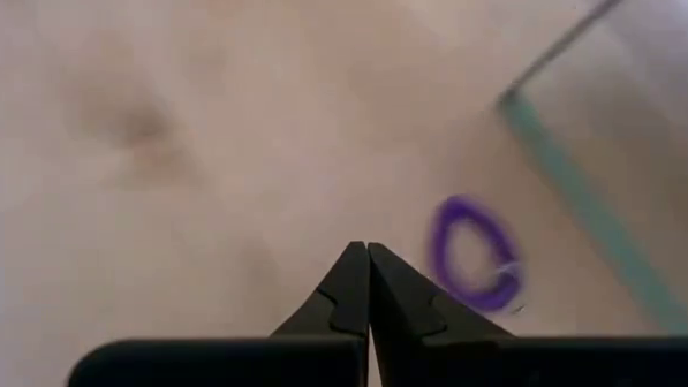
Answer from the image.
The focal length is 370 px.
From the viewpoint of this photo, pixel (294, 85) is 20.0cm away.
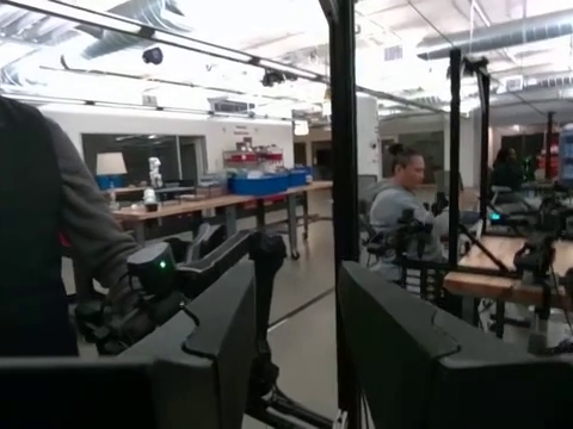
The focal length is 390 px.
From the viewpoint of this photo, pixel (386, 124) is 514.8cm away.
